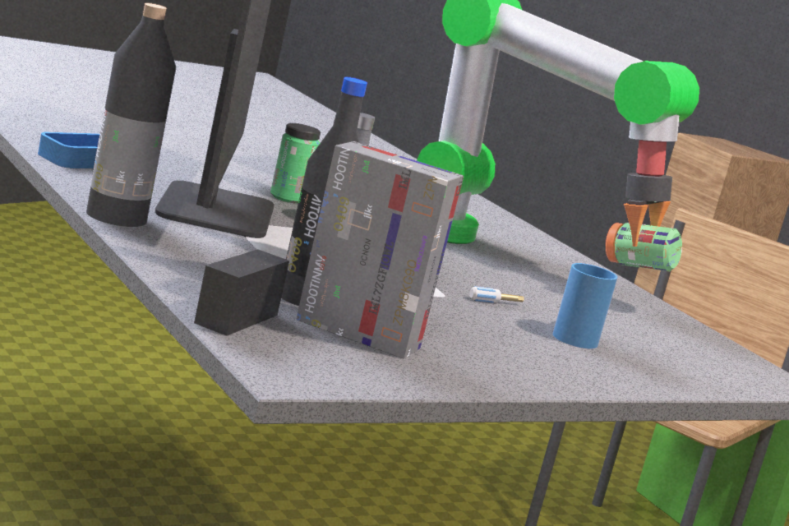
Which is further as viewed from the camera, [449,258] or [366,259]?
[449,258]

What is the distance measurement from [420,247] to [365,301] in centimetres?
10.3

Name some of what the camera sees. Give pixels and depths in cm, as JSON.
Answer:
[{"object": "monitor", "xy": [227, 202], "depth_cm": 223.7}, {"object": "mug", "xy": [584, 306], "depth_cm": 195.4}]

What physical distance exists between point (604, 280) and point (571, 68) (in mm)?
414

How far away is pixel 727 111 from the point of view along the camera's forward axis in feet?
16.61

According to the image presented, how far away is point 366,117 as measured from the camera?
1.98 m

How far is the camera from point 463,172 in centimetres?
232.2

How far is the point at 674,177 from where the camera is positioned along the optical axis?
4.98 m

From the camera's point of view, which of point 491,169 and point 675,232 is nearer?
point 675,232

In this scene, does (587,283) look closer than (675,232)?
Yes

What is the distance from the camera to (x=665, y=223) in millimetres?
5002

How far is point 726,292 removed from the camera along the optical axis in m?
3.60

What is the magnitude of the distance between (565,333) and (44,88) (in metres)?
1.32

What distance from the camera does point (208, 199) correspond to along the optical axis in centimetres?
192.8

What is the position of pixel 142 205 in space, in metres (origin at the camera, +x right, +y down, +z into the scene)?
(-0.361, -0.082, 2.028)

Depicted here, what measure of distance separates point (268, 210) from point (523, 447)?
2.08 m

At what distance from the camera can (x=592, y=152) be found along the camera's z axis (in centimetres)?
539.2

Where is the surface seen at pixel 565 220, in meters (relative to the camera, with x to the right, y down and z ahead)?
(0.661, -0.164, 5.486)
